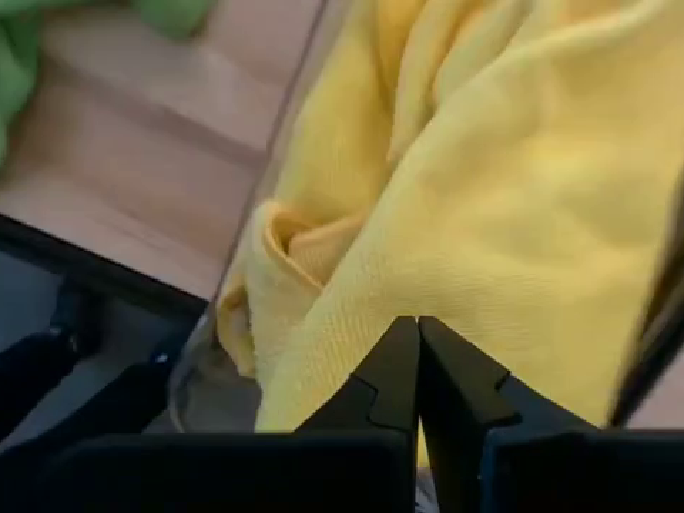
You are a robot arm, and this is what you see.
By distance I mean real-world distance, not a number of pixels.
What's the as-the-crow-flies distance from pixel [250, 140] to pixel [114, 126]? 2.9 inches
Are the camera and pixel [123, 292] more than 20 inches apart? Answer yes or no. No
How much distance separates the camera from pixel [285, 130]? 9.8 inches
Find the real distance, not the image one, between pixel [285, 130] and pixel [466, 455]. 8.4 inches
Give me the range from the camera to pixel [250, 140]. 10.0 inches
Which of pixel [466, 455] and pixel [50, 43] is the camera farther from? Pixel [50, 43]
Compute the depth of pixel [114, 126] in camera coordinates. 10.1 inches
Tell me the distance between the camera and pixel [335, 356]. 5.3 inches
